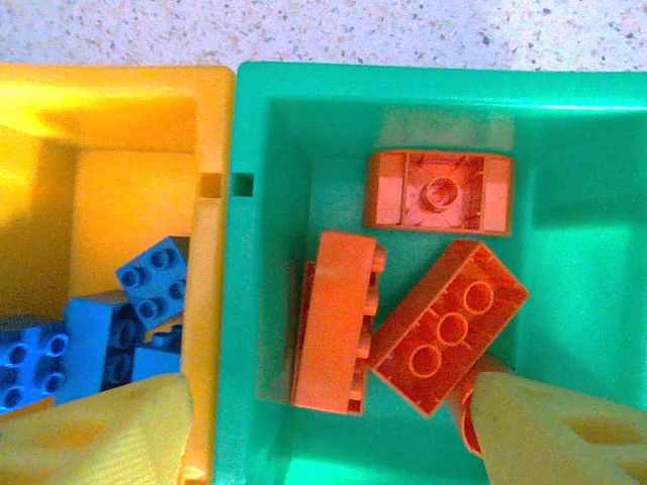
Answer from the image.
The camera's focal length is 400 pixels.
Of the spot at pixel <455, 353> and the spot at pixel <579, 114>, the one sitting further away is the spot at pixel <455, 353>.
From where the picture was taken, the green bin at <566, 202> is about 5.5 inches away.
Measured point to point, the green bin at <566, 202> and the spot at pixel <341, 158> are 3.5 inches apart.
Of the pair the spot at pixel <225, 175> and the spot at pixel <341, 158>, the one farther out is the spot at pixel <341, 158>.
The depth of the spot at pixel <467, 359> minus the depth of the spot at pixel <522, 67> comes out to -0.9 inches.
